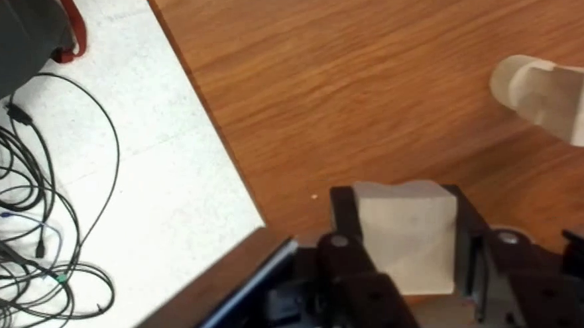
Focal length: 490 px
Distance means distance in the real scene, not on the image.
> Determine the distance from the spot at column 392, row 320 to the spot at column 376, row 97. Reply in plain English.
The spot at column 376, row 97 lies at a distance from the spot at column 392, row 320 of about 206 mm.
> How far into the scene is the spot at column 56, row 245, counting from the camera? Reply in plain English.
The spot at column 56, row 245 lies at roughly 1149 mm from the camera.
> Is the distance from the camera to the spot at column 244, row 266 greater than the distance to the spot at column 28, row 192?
no
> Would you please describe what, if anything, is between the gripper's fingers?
A pale, whitish object with a blocky shape appears between the gripper's dark fingers.
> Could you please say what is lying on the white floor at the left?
A tangle of dark cables
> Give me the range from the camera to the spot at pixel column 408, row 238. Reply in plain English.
The estimated depth of the spot at pixel column 408, row 238 from the camera is 150 mm.
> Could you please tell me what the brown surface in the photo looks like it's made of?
Wood, with visible grain
